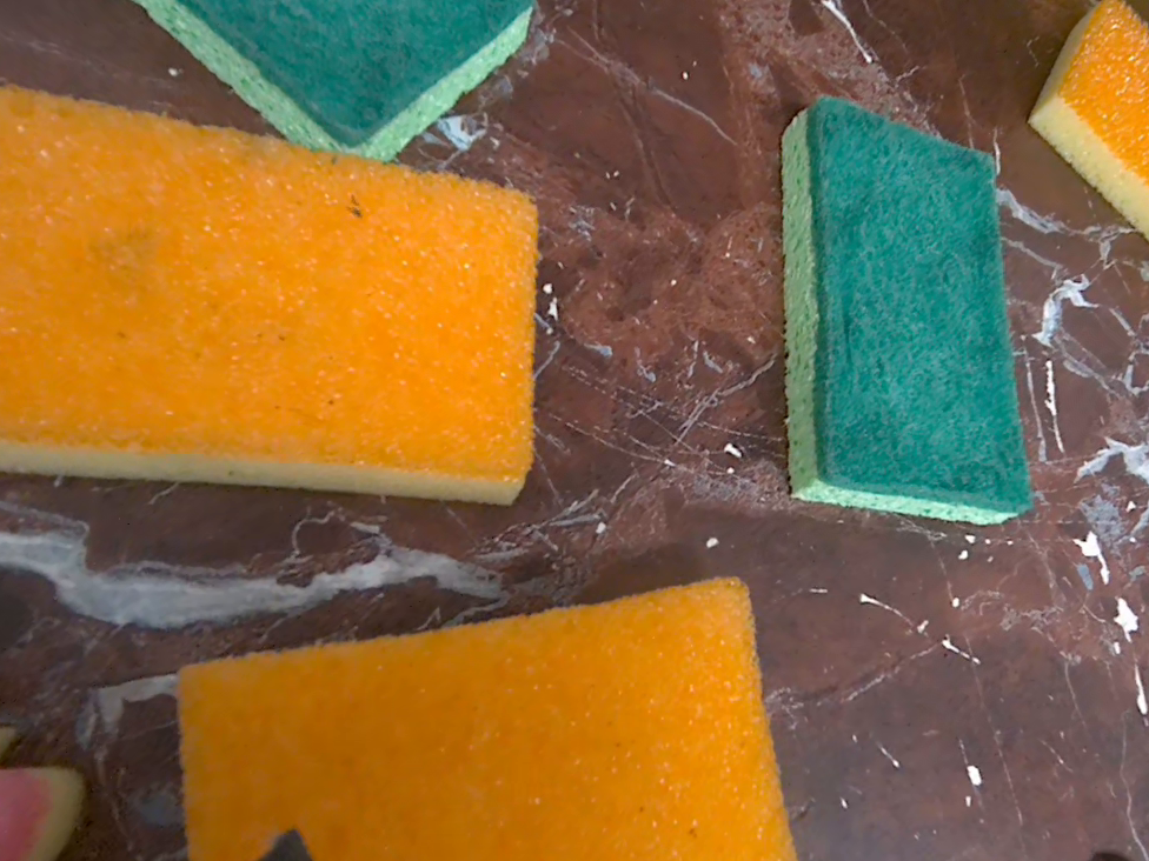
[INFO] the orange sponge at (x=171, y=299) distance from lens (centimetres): 16.0
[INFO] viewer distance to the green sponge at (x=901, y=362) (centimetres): 22.9
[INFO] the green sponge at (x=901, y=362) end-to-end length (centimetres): 11.7
